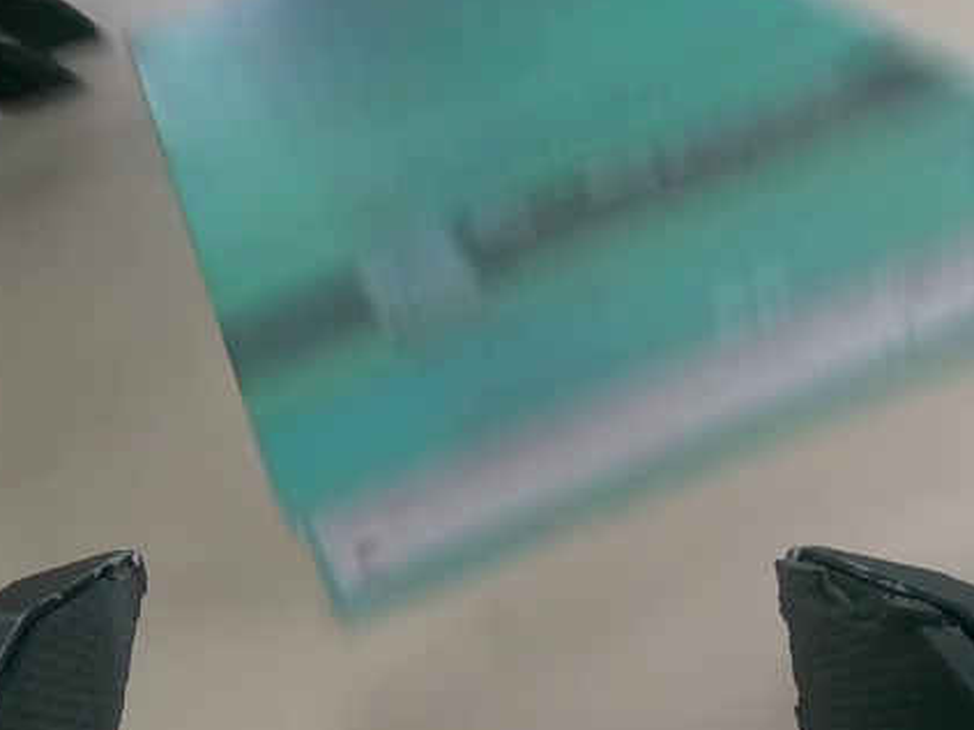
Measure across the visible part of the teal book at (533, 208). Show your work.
Actual size ≈ 15.9 cm
Edge pixels: (222, 333), (923, 53)
Size in the image = √((923 − 222)² + (333 − 53)²) = 755 px
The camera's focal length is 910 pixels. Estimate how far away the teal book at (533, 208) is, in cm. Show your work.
Depth = focal length × actual size ÷ size in the image = 910 × 15.9 ÷ 755 = 19.2 cm
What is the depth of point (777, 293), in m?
0.160
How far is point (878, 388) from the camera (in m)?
0.170
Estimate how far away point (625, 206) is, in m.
0.181
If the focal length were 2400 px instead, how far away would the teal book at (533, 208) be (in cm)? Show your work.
Depth = focal length × actual size ÷ size in the image = 2400 × 15.9 ÷ 755 = 50.5 cm
